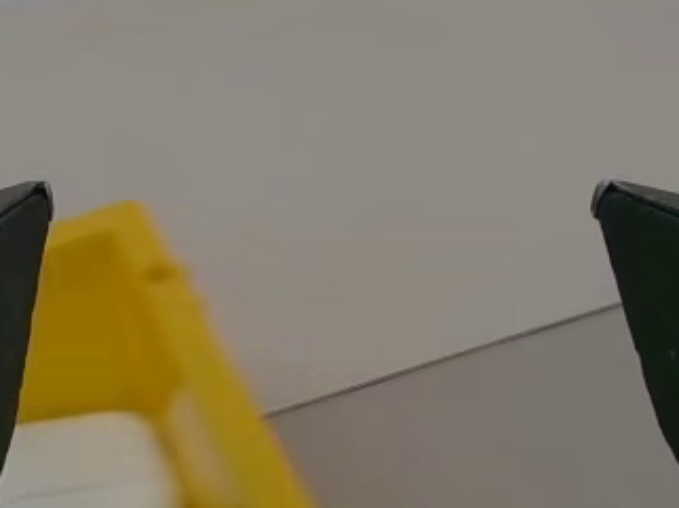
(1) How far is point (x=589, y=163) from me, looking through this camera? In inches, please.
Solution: ~14.8in
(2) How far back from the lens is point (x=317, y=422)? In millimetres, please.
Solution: ~258mm
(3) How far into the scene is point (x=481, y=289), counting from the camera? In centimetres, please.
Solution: ~30.8cm
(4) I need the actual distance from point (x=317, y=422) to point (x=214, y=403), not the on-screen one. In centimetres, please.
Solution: ~9.4cm
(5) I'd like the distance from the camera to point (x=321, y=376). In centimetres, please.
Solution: ~27.4cm
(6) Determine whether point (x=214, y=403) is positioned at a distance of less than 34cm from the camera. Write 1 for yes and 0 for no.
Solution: 1
